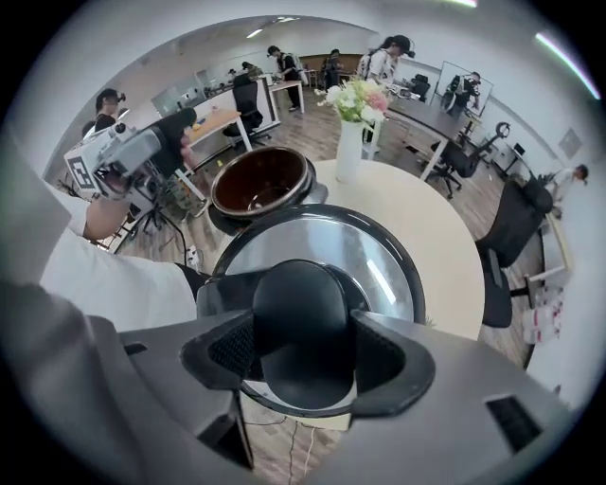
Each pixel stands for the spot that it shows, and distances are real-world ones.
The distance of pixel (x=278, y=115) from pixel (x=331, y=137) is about 196.3 cm.
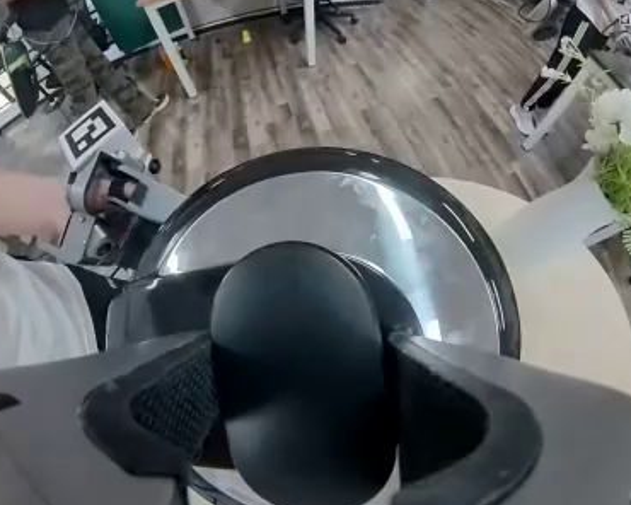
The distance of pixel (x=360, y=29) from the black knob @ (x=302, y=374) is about 262.9 cm.
